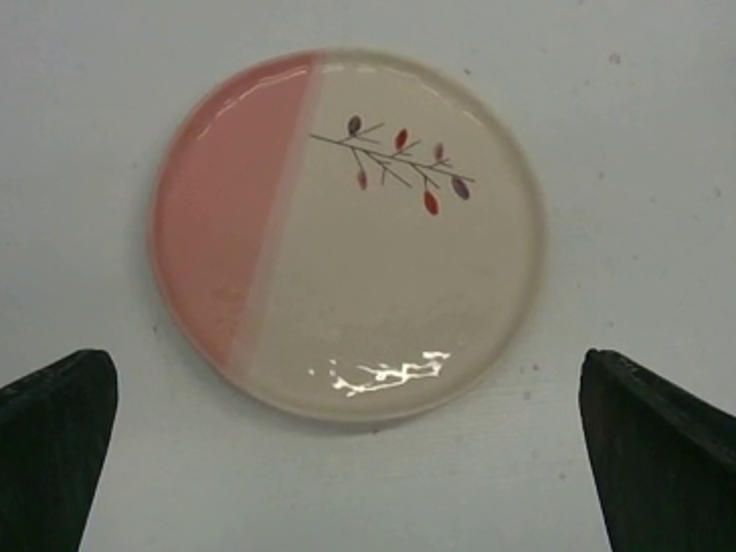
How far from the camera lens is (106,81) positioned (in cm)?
44.1

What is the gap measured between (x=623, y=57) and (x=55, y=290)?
361 millimetres

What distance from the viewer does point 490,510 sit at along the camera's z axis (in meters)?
0.40

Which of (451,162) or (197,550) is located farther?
(451,162)

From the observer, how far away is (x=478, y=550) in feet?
1.27

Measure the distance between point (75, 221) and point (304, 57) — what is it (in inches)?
6.09

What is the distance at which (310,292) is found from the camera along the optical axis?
413 mm

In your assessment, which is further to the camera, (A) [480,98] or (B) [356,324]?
(A) [480,98]

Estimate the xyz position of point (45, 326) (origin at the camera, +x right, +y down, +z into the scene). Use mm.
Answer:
(-161, 25, 395)

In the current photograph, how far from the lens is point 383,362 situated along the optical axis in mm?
406

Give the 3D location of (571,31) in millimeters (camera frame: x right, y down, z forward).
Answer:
(127, -153, 493)

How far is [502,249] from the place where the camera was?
0.43m

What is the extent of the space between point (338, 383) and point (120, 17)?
9.68 inches

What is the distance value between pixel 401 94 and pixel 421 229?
8.3 centimetres

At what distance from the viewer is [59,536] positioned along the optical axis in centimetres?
12.6

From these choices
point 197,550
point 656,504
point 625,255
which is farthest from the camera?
point 625,255

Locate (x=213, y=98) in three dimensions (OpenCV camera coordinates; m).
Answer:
(-0.084, -0.096, 0.429)

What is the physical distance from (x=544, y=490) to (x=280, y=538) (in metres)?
0.14

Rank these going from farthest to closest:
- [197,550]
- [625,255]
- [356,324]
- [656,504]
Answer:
[625,255] > [356,324] > [197,550] > [656,504]

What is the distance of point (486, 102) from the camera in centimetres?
46.9

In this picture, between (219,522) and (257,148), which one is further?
(257,148)

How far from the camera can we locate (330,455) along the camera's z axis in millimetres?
393

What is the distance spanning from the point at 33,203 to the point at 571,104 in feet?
1.02
